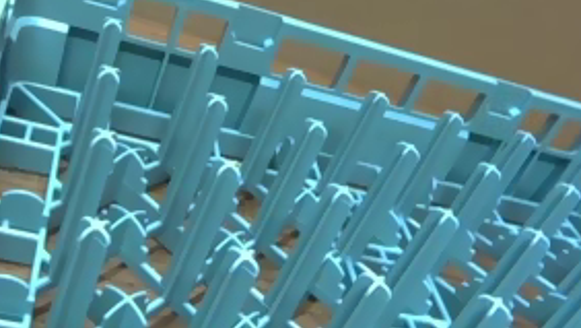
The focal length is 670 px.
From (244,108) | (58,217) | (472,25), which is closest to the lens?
(58,217)

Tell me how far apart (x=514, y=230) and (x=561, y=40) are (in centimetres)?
27.3

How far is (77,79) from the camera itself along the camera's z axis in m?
0.380

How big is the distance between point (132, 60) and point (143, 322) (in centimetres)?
16.7

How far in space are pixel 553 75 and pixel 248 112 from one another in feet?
1.252

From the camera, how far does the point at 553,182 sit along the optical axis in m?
0.491

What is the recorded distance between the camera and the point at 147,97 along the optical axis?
39.9 centimetres

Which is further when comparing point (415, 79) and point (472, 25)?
point (472, 25)

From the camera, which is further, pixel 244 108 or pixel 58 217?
pixel 244 108

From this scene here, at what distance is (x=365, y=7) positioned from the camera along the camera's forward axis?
23.95 inches

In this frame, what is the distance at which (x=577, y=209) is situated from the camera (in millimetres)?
499

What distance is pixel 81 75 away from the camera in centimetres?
38.0

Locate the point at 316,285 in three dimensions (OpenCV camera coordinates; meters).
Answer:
(0.012, 0.064, 0.363)

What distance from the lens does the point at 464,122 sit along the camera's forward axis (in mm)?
449

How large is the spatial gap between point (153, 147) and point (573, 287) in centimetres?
26.2

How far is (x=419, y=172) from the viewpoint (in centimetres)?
41.8

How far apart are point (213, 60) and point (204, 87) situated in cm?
1.6

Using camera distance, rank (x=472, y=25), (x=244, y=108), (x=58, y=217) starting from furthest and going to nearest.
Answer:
(x=472, y=25)
(x=244, y=108)
(x=58, y=217)

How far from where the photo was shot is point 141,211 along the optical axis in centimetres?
35.3

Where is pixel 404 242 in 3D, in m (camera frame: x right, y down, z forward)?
(0.067, 0.047, 0.418)

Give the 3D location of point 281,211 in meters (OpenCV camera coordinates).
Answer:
(-0.006, 0.025, 0.361)

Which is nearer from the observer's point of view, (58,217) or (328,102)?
(58,217)

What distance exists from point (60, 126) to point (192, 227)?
12.7 cm
